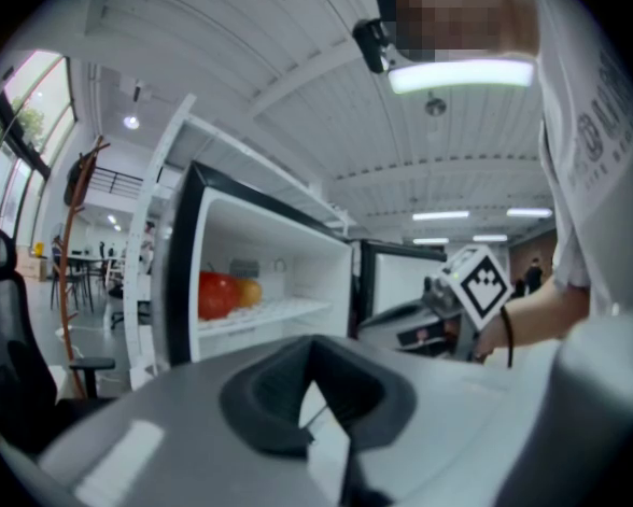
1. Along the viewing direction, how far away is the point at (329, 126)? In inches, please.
66.3 in from the camera.
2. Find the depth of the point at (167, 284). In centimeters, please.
Approximately 10.7 cm.
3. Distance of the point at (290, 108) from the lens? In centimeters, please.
The point at (290, 108) sits about 142.2 cm away.
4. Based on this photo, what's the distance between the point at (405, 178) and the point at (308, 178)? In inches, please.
They're about 60.9 in apart.
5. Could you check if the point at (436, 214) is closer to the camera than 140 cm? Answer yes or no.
No
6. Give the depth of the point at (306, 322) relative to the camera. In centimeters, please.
Approximately 47.3 cm.
